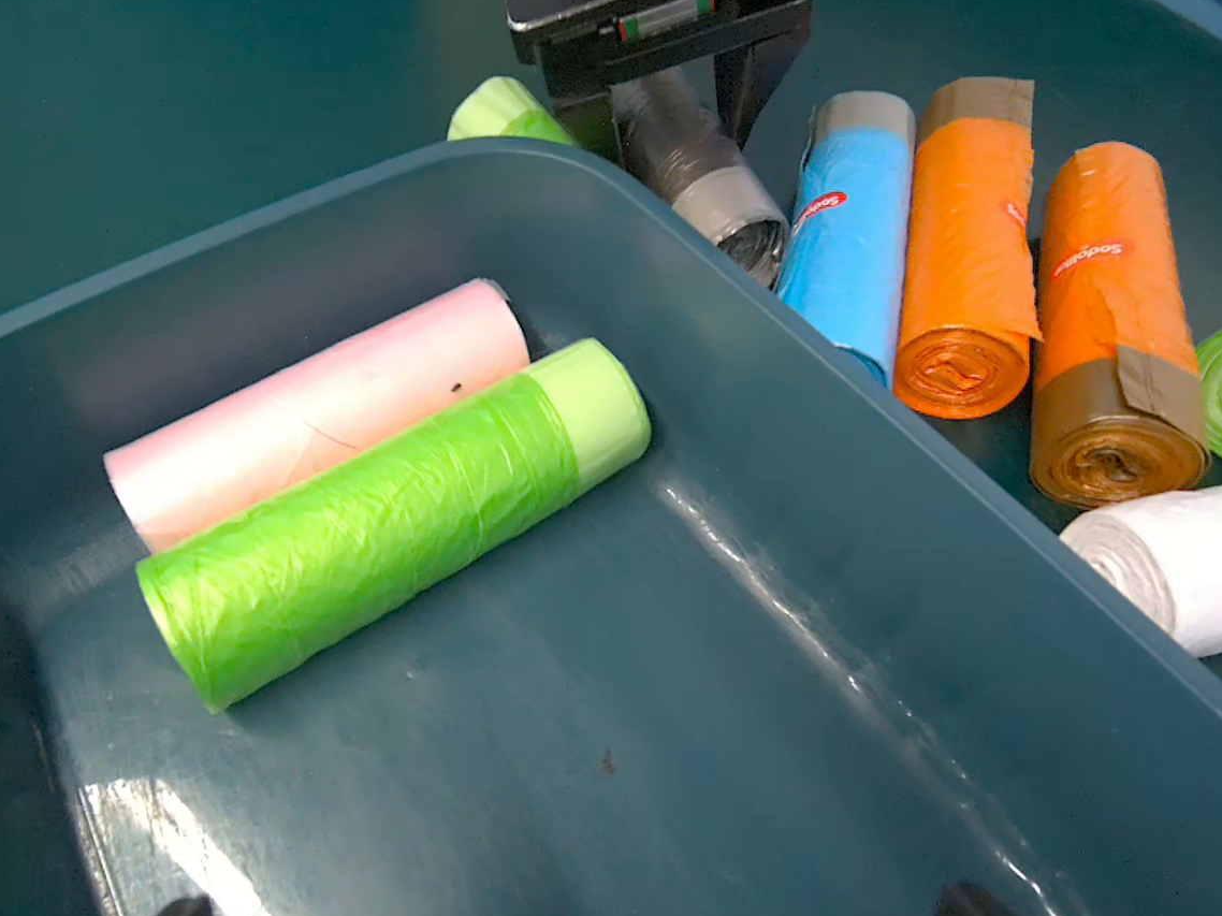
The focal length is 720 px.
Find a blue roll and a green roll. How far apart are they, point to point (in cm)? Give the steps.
Blue roll: at (841, 281), depth ≈ 26.1 cm
Green roll: at (304, 567), depth ≈ 19.2 cm
Gap in the image plane ≈ 19.5 cm
Depth gap = 26.1 - 19.2 = 6.9 cm
Distance = √(gap in the image plane² + depth gap²) = √(19.5² + 6.9²) = 20.7 cm
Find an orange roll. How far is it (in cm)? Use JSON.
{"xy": [970, 308], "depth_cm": 25.5}
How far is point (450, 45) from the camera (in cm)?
39.6
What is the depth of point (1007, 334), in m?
0.251
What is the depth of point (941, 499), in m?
0.176
